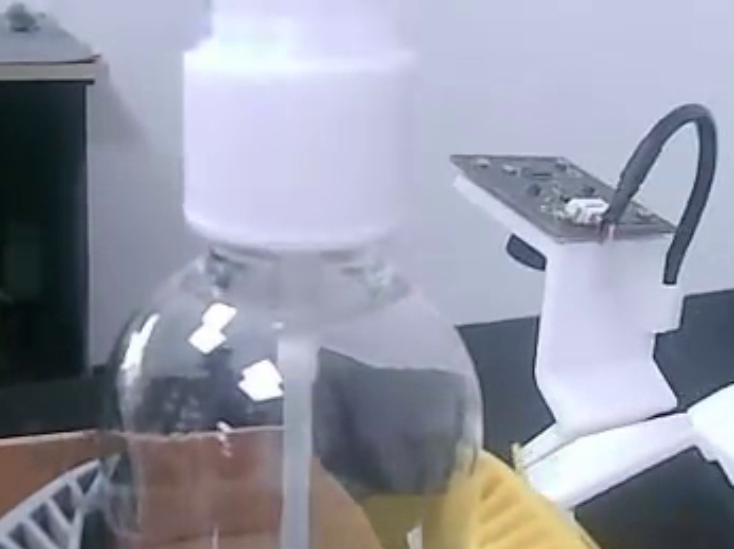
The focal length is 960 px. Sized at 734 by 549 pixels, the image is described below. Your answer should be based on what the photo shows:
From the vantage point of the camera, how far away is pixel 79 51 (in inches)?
63.57

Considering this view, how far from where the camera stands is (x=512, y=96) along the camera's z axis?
1.079 metres

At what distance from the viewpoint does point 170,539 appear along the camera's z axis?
0.095 meters

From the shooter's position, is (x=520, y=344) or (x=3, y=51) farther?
(x=3, y=51)

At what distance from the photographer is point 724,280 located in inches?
34.34

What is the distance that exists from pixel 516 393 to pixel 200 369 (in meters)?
0.443

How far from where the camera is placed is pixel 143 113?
5.773ft

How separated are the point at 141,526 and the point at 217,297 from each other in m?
0.025

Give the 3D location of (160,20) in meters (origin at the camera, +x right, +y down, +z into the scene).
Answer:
(-0.367, -0.452, 1.703)

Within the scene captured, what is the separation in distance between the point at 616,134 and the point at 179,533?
0.911 meters

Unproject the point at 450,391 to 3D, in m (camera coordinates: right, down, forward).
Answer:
(0.009, 0.012, 0.102)

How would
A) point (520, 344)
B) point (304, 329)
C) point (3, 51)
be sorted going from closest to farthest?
1. point (304, 329)
2. point (520, 344)
3. point (3, 51)

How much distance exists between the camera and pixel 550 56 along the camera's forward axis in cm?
101.8

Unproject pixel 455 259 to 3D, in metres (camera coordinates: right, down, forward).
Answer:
(0.109, -0.018, 1.223)

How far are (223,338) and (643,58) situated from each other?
0.885 meters

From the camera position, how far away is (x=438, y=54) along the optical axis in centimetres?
118.2

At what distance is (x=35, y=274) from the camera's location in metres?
1.665

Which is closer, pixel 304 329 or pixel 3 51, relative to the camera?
pixel 304 329

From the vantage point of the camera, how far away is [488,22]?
1.095m

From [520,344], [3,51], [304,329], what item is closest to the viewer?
[304,329]

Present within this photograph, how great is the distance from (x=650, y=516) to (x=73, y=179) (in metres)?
1.552

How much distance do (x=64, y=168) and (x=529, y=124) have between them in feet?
2.920
